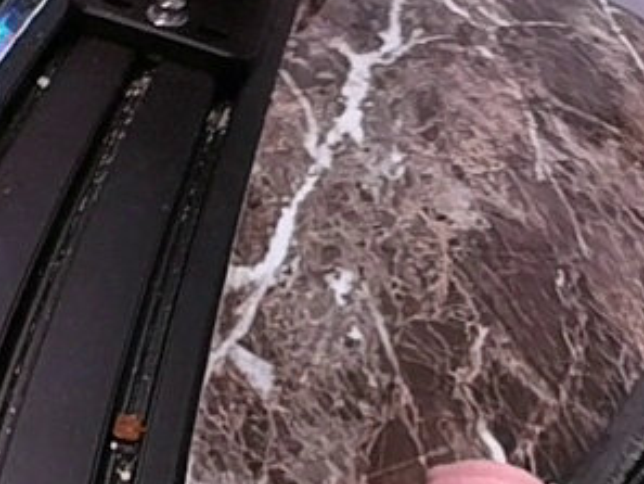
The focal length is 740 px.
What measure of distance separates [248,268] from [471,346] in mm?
69

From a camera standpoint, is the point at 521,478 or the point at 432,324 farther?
the point at 432,324

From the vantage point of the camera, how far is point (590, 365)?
227 millimetres

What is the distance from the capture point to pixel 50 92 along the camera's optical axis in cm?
21.9

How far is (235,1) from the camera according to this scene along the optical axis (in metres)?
0.269

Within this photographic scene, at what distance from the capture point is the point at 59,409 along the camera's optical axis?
0.515 ft

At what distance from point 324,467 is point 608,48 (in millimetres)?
339

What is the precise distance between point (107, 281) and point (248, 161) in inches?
2.58

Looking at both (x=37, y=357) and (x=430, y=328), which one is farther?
(x=430, y=328)

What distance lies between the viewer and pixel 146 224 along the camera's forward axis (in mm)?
199

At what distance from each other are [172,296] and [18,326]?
0.133 ft

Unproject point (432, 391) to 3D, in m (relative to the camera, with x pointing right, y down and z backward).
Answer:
(0.030, 0.041, -0.197)

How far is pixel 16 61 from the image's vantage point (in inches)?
8.75

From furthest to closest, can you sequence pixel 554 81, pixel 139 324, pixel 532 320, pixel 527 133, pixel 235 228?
pixel 554 81
pixel 527 133
pixel 532 320
pixel 235 228
pixel 139 324

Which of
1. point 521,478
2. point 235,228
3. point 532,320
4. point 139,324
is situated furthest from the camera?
point 532,320

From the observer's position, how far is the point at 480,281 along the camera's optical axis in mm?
233

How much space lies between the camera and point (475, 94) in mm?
309

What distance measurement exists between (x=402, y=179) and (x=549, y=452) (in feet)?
0.342

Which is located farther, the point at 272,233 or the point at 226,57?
the point at 226,57

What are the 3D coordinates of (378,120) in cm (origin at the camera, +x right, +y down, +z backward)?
(2.0, -4.4, -26.9)

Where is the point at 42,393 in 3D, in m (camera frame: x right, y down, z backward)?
(-0.064, 0.032, -0.158)

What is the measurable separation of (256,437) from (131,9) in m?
0.154

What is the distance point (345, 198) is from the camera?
0.235 metres
